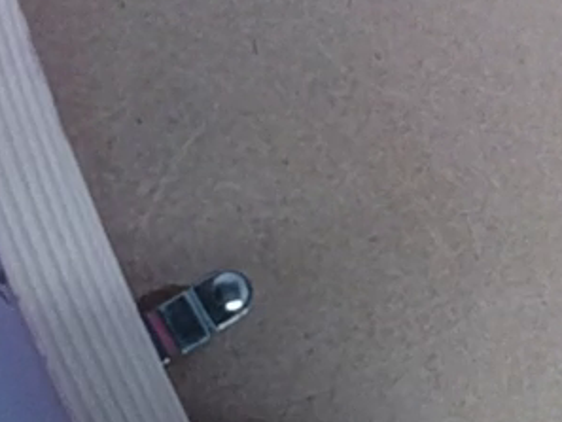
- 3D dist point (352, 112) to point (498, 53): 4.6 cm
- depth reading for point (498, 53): 14.4 cm
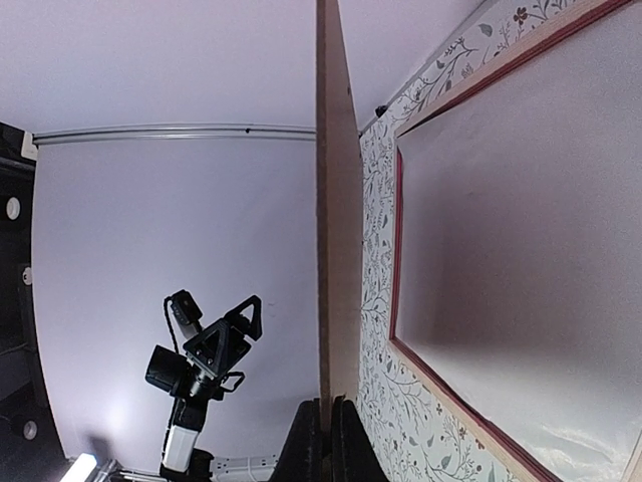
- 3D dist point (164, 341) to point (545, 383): 86.8 cm
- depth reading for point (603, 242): 16.2 cm
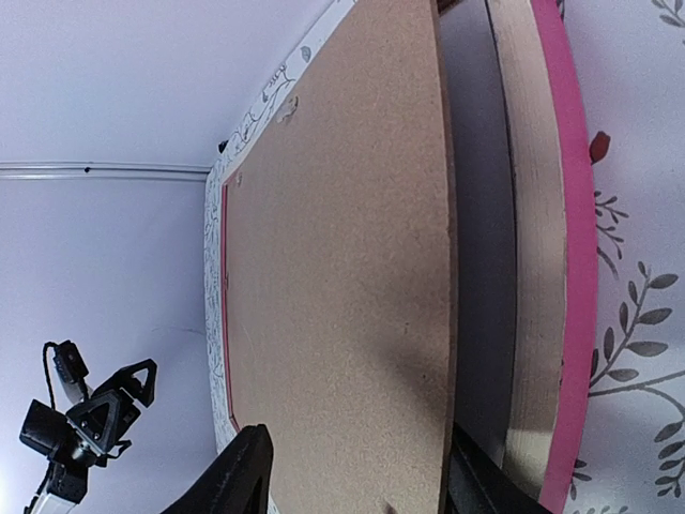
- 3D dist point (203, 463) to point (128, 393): 47.0 cm
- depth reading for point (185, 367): 75.5 cm
